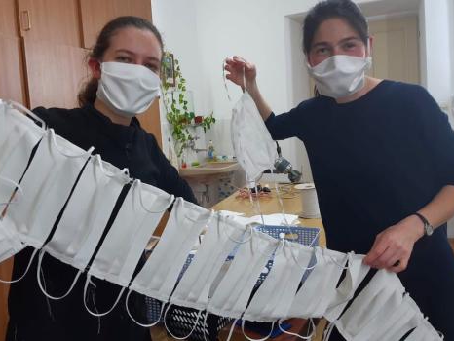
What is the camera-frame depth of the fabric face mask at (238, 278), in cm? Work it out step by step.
Edges: (262, 232), (220, 316)
True size across the line of sight ≈ 20.1 cm
Apparent size = √((262 - 220)² + (316 - 232)²) = 94 px
Focal length ≈ 420 px
Depth = focal length · true size / apparent size = 420 · 20.1 / 94 = 89.8 cm
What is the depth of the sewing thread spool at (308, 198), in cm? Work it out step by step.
Edges: (304, 183), (311, 218)
True size across the line of sight ≈ 20.0 cm
Apparent size = √((311 - 304)² + (218 - 183)²) = 36 px
Depth = focal length · true size / apparent size = 420 · 20.0 / 36 = 233.3 cm
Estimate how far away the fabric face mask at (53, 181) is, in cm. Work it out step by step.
Edges: (70, 142), (21, 239)
True size across the line of sight ≈ 19.1 cm
Apparent size = √((70 - 21)² + (239 - 142)²) = 109 px
Depth = focal length · true size / apparent size = 420 · 19.1 / 109 = 73.6 cm
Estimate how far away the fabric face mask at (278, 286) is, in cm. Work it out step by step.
Edges: (300, 244), (260, 321)
True size across the line of sight ≈ 19.6 cm
Apparent size = √((300 - 260)² + (321 - 244)²) = 87 px
Depth = focal length · true size / apparent size = 420 · 19.6 / 87 = 94.6 cm
